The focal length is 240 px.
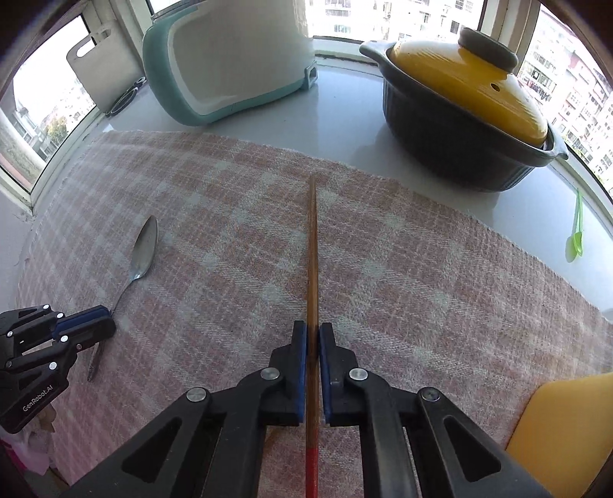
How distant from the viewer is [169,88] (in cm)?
12.3

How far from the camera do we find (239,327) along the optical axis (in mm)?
132

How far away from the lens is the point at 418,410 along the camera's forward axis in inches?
2.44

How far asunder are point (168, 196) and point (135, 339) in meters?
0.120

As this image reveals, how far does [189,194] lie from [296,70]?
0.164 metres

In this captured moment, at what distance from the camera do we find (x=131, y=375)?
0.124 meters

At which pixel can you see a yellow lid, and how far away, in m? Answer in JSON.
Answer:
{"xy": [459, 100], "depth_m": 0.088}

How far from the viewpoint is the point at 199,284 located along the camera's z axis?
0.143 meters

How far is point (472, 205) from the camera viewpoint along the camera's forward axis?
150 mm

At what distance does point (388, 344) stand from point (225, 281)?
0.106m

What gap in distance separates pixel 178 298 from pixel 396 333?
13.9cm

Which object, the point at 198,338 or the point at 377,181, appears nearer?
the point at 198,338

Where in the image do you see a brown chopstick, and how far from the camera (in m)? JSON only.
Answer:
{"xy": [312, 249], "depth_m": 0.141}

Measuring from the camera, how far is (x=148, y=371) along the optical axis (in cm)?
12.6

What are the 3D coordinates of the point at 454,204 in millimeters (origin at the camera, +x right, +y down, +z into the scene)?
(111, -48, 150)

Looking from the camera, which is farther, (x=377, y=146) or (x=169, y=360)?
(x=377, y=146)

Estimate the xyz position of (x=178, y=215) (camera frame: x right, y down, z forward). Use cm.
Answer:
(-10.2, -4.1, 16.3)

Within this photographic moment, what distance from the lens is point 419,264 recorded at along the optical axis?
0.448ft

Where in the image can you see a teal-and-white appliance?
(226, 58)

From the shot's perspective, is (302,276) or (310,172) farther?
(310,172)
